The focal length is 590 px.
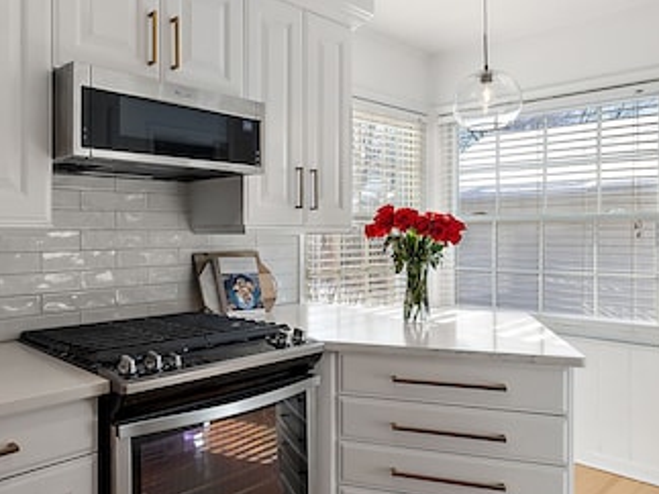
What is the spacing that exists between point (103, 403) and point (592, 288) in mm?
3015

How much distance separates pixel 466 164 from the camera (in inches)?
162

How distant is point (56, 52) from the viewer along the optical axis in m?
1.62

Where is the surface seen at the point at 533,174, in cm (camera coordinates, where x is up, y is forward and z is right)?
(44, 387, 120)

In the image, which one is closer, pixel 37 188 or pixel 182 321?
pixel 37 188

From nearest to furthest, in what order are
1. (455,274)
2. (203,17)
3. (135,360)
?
1. (135,360)
2. (203,17)
3. (455,274)

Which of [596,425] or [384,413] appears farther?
[596,425]

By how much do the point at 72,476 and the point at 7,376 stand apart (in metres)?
0.30

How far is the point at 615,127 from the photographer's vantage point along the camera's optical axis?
3594 mm

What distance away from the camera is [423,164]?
4177 mm

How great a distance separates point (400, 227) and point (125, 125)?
3.88 feet

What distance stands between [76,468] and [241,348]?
604mm

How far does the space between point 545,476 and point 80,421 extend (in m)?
1.42

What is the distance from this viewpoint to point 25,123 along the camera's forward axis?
1.56 m

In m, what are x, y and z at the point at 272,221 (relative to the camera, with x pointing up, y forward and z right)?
(0.10, 2.37, -0.24)

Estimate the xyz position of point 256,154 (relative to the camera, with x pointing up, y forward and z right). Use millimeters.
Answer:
(339, 2147, -276)

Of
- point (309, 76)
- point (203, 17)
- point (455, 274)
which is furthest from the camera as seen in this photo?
point (455, 274)

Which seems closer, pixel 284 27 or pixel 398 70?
pixel 284 27

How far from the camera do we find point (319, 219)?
2.58 meters

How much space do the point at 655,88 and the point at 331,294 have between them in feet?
6.54

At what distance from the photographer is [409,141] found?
407 centimetres

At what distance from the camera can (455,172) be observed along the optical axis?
13.6ft

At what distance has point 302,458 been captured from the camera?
2.04 m
